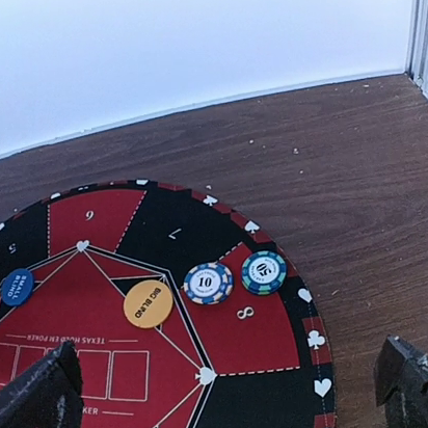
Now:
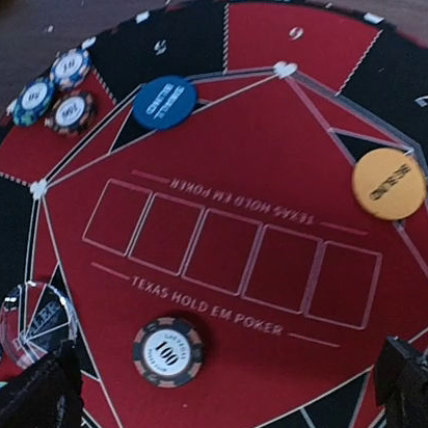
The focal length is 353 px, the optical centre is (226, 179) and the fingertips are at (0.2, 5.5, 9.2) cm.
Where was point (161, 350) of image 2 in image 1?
out of view
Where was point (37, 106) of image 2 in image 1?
out of view
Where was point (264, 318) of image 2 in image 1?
[87, 405]
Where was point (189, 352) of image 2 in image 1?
out of view
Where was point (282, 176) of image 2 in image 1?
[84, 317]
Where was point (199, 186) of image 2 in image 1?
[41, 335]
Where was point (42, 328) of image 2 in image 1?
out of view
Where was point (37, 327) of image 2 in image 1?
out of view
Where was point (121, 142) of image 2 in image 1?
out of view
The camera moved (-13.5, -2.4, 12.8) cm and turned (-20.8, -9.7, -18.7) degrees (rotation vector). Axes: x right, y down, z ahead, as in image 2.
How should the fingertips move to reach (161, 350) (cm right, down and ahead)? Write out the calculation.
In image 1: out of view, so can't triangulate
Depth by eye ≈ 17.5 cm
Right of the camera ≈ -3.5 cm
Down from the camera ≈ 9.4 cm
From the fingertips = (right, down, depth) - fingertips = (-3.5, 9.4, 17.5) - (0.2, 5.5, 9.2) = (-3.7, 3.9, 8.3) cm
Would the fingertips close on that exact spot? no
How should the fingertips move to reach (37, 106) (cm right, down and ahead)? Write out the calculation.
In image 1: out of view, so can't triangulate
Depth by eye ≈ 26.1 cm
Right of the camera ≈ -15.7 cm
Down from the camera ≈ -6.0 cm
From the fingertips = (right, down, depth) - fingertips = (-15.7, -6.0, 26.1) - (0.2, 5.5, 9.2) = (-15.9, -11.5, 16.9) cm
Would the fingertips close on that exact spot? no
